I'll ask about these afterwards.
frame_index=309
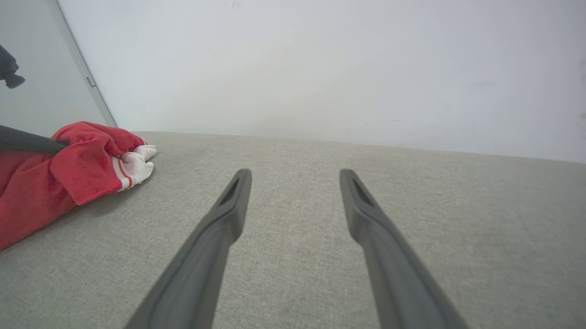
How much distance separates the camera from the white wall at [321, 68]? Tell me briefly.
20.7 inches.

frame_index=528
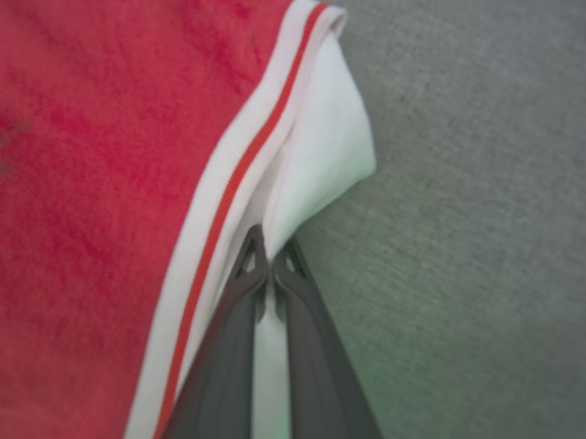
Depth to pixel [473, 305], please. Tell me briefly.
Roughly 4.0 inches from the viewpoint.

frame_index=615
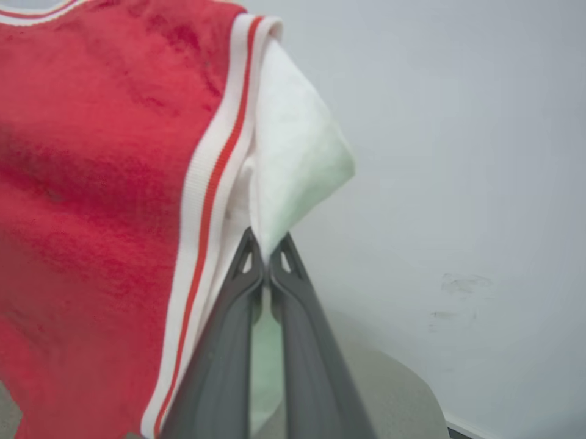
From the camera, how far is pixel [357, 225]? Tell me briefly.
Approximately 24.2 inches.

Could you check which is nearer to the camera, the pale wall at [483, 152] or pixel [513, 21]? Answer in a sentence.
Pixel [513, 21] is nearer the lens.

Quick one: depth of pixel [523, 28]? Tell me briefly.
Estimated at 16.7 inches.

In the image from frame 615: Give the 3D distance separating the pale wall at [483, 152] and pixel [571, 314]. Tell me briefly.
About 15.4 inches apart.

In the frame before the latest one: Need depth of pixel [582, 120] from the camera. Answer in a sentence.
I'd say 4.0 inches.

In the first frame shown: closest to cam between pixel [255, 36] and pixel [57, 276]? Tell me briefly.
Should be pixel [57, 276].

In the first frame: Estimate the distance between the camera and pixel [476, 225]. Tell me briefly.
Depth: 8.3 inches.

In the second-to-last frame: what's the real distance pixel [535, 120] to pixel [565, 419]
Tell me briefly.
Estimated: 4.2 inches.

